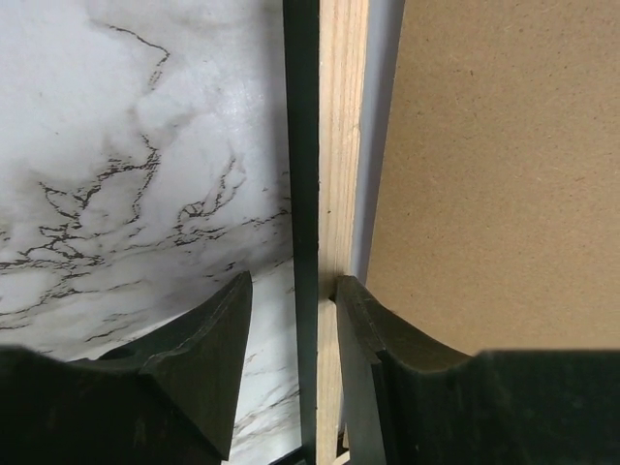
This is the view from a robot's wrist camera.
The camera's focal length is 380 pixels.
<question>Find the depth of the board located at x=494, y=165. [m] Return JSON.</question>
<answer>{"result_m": 0.159}</answer>
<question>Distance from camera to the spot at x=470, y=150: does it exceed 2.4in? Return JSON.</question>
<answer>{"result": true}</answer>
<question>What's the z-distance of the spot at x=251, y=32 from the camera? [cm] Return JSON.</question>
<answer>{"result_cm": 10.4}</answer>
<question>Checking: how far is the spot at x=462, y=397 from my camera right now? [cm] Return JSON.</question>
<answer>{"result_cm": 3.6}</answer>
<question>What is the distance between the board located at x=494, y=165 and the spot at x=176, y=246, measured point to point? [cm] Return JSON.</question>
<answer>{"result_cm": 13.1}</answer>
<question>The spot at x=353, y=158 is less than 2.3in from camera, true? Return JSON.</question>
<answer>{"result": false}</answer>
